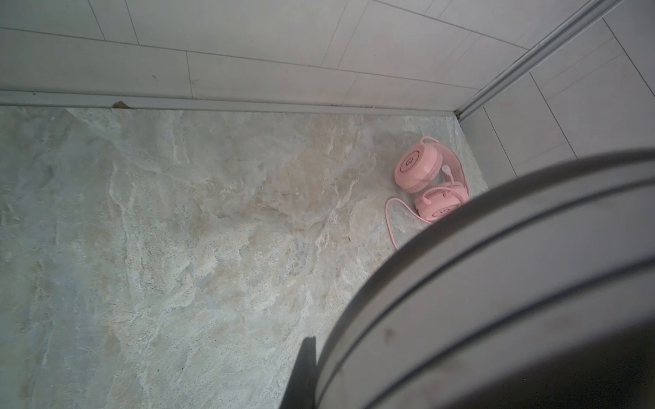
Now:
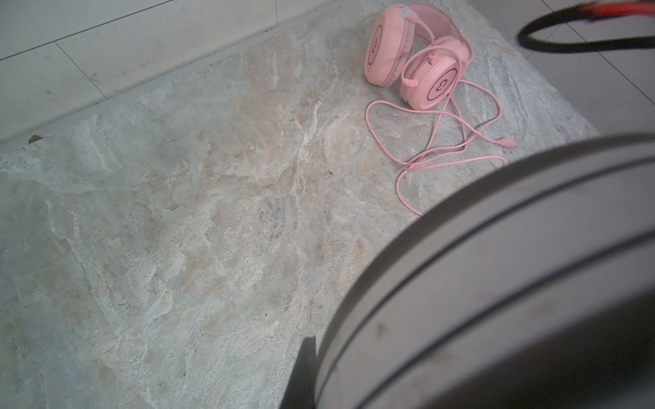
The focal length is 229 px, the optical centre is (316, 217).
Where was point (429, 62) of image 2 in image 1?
[443, 195]
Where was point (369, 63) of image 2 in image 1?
[401, 171]
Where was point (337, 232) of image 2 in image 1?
[341, 290]
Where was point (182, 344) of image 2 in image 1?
[189, 339]
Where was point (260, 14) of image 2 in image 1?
[334, 94]
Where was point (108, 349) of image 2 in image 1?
[122, 321]
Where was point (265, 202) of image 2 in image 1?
[294, 242]
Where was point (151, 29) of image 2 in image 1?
[258, 72]
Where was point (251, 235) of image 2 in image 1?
[275, 265]
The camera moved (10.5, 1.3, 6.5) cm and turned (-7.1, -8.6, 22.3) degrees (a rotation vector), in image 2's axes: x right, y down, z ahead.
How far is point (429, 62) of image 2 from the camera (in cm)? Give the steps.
Match in image 1: (443, 195)
Lens distortion: small, but non-square pixels can throw off triangulation
Depth by eye ~ 33.4 cm
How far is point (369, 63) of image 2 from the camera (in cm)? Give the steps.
Match in image 1: (401, 171)
Lens distortion: small, but non-square pixels can throw off triangulation
Depth by eye ~ 39.3 cm
